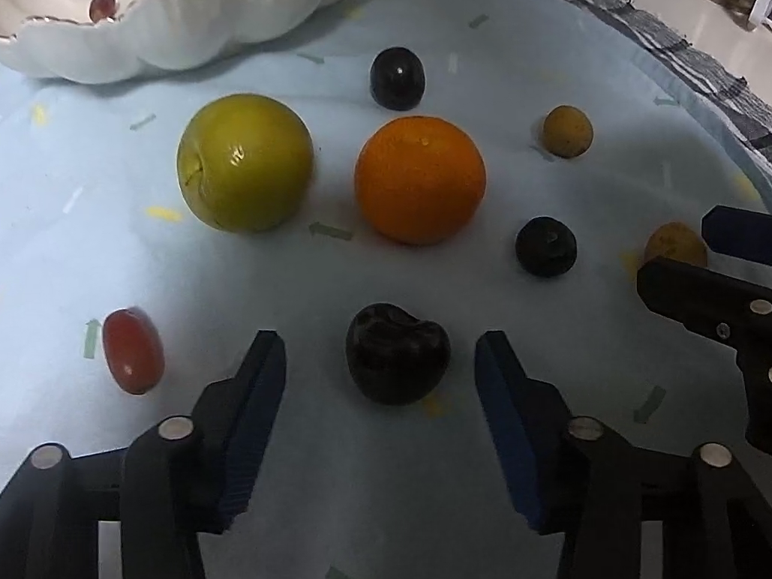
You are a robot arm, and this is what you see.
The estimated width of the small orange mandarin at column 420, row 172 is 4.4 centimetres.
The distance from the camera to the small orange mandarin at column 420, row 172 comes out to 14.4 centimetres.
The z-distance from the camera to the small reddish grape-like fruit at column 132, row 348 is 12.6 centimetres.
